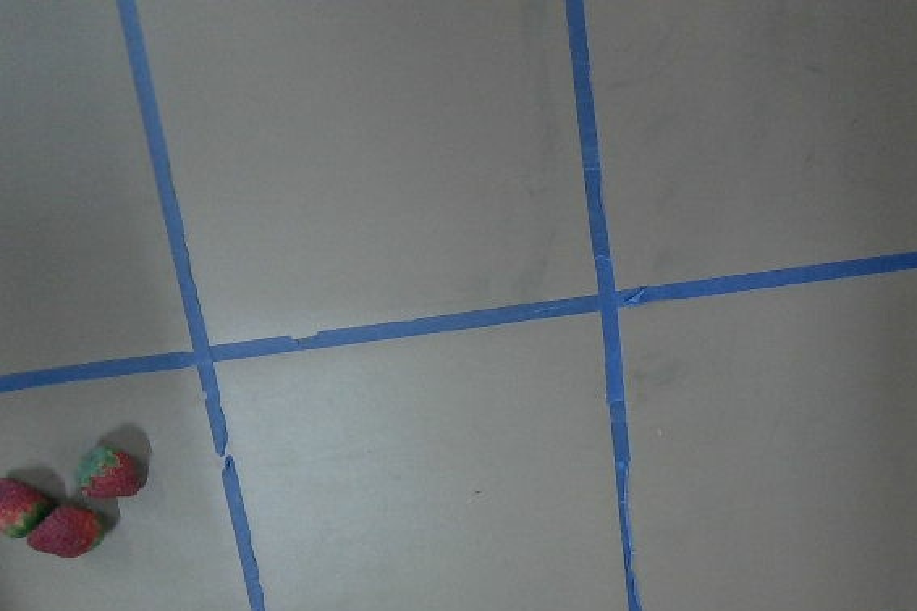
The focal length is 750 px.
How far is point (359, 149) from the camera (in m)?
0.43
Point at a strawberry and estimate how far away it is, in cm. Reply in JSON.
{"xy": [23, 505], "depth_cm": 44.6}
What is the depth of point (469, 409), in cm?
46.1
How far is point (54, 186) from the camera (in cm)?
42.7
